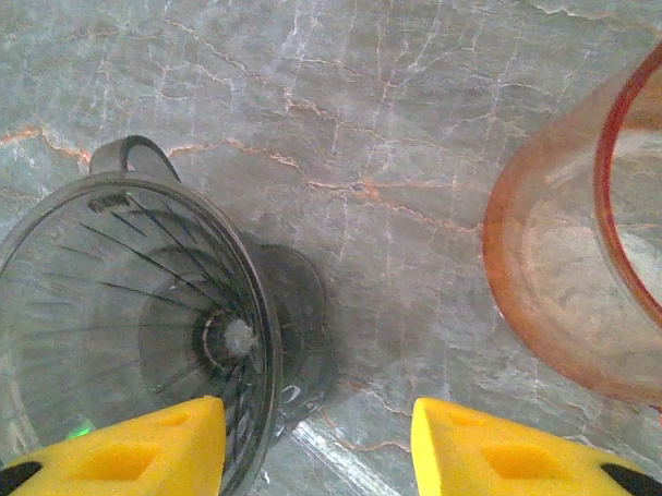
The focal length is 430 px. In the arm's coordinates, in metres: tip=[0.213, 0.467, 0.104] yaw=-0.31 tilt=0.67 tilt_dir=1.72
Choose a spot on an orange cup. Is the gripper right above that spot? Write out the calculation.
Orange cup: pixel (564, 295)
Going straight down, the gripper lands at: (387, 372)
Offset right in the picture ~ 0.066 m
Offset up in the picture ~ 0.030 m
Picture right, in the arm's axes = (cos(yaw), sin(yaw)) = (cos(-0.31), sin(-0.31)) = (0.952, -0.305)
Picture up, in the arm's axes = (-sin(yaw), cos(yaw)) = (0.305, 0.952)
Move = offset right * picture right + offset up * picture up = 0.066 * (0.952, -0.305) + 0.030 * (0.305, 0.952) = (0.072, 0.008) m
Target = tip + move = (0.213, 0.467) + (0.072, 0.008) = (0.285, 0.475) m
Length of the move = sqrt(0.072**2 + 0.008**2) = 0.072 m
Lined up (within 0.02 m)? 0.072 >= 0.02, so no
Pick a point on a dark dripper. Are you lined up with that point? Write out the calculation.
Dark dripper: pixel (96, 328)
Going straight down, the gripper lands at: (387, 372)
Offset right in the picture ~ -0.098 m
Offset up in the picture ~ 0.018 m
Picture right, in the arm's axes = (cos(yaw), sin(yaw)) = (cos(-0.31), sin(-0.31)) = (0.952, -0.305)
Picture up, in the arm's axes = (-sin(yaw), cos(yaw)) = (0.305, 0.952)
Move = offset right * picture right + offset up * picture up = -0.098 * (0.952, -0.305) + 0.018 * (0.305, 0.952) = (-0.088, 0.047) m
Target = tip + move = (0.213, 0.467) + (-0.088, 0.047) = (0.125, 0.514) m
Length of the move = sqrt((-0.088)**2 + 0.047**2) = 0.100 m
Lined up (within 0.02 m)? 0.100 >= 0.02, so no
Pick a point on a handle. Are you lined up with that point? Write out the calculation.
Handle: pixel (131, 156)
Going straight down, the gripper lands at: (387, 372)
Offset right in the picture ~ -0.069 m
Offset up in the picture ~ 0.074 m
Picture right, in the arm's axes = (cos(yaw), sin(yaw)) = (cos(-0.31), sin(-0.31)) = (0.952, -0.305)
Picture up, in the arm's axes = (-sin(yaw), cos(yaw)) = (0.305, 0.952)
Move = offset right * picture right + offset up * picture up = -0.069 * (0.952, -0.305) + 0.074 * (0.305, 0.952) = (-0.043, 0.091) m
Target = tip + move = (0.213, 0.467) + (-0.043, 0.091) = (0.170, 0.558) m
Length of the move = sqrt((-0.043)**2 + 0.091**2) = 0.101 m
Lined up (within 0.02 m)? 0.101 >= 0.02, so no
